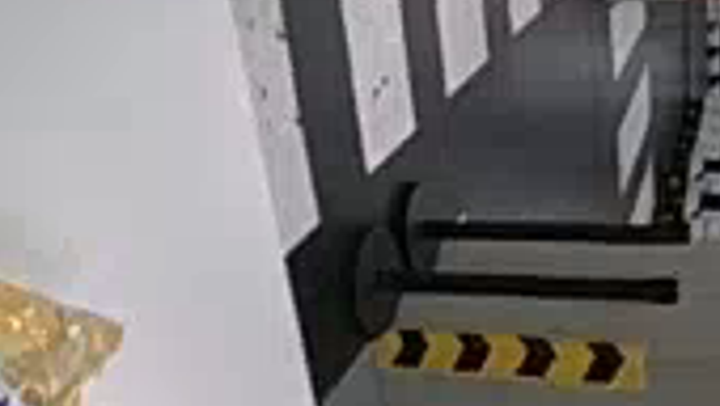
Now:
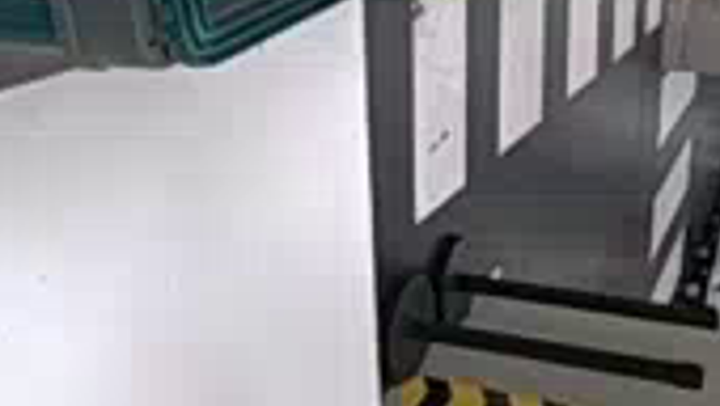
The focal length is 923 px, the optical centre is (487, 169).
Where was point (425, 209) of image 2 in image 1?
[376, 158]
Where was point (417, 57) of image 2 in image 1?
[345, 2]
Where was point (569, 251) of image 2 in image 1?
[536, 192]
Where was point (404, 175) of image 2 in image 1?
[347, 125]
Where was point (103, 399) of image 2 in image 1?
out of view
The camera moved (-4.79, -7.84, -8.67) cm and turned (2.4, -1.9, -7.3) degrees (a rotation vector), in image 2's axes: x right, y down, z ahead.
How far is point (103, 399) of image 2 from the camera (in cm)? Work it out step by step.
In image 1: out of view, so can't triangulate
Depth by eye ~ 49.2 cm
